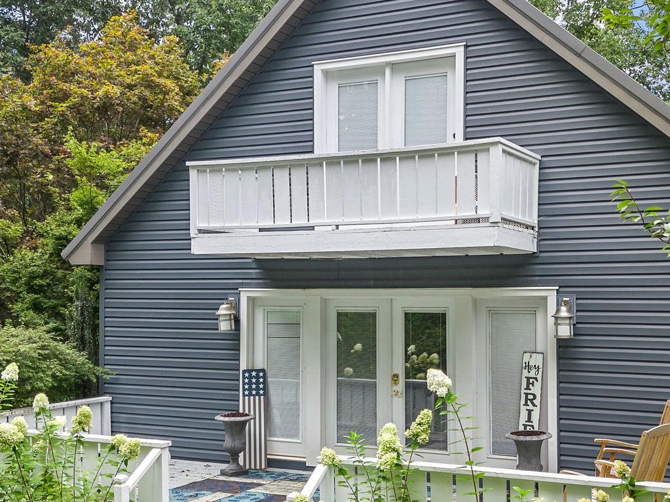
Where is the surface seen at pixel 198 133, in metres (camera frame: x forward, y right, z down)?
(9.61, -1.66, -1.44)

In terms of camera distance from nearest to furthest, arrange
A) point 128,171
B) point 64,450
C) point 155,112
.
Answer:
point 64,450
point 128,171
point 155,112

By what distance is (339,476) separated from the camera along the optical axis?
5.18 metres

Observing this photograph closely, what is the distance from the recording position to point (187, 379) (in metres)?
9.68

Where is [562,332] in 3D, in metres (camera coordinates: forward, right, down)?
(7.26, 2.24, 0.80)

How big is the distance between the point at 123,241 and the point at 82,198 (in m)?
1.69

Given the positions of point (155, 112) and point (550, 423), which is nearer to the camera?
point (550, 423)

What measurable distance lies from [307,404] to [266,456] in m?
0.79

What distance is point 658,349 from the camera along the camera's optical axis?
695 centimetres

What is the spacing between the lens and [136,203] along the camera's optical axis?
9.93 m

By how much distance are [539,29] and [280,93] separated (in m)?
3.18

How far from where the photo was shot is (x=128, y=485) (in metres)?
5.95

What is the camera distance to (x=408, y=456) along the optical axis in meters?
4.95

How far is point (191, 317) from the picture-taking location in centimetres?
967

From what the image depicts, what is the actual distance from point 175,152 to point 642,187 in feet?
18.2

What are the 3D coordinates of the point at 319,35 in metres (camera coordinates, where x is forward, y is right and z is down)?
(9.02, -0.17, -2.50)

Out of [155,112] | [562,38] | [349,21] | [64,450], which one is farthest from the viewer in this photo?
[155,112]

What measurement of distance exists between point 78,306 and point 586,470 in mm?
7249

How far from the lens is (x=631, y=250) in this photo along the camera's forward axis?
7.14 metres

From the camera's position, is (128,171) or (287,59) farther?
(128,171)

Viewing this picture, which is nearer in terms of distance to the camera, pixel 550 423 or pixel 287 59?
pixel 550 423

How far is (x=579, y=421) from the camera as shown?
7.33 meters

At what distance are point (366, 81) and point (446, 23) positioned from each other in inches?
45.2
